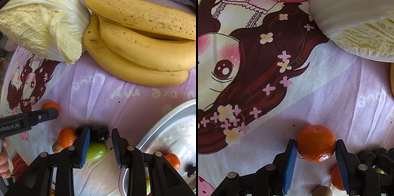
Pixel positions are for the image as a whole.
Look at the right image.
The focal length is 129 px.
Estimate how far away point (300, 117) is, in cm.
15.5
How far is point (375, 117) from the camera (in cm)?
20.0
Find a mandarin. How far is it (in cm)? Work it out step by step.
Pixel: (316, 143)
Edges: (296, 143), (335, 143)
Apparent span = 335 - 296 = 39 px
Physical span ~ 3.8 cm
Distance = focal length * physical span / apparent span = 129 * 3.8 / 39 = 12.6 cm
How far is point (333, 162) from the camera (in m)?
0.18
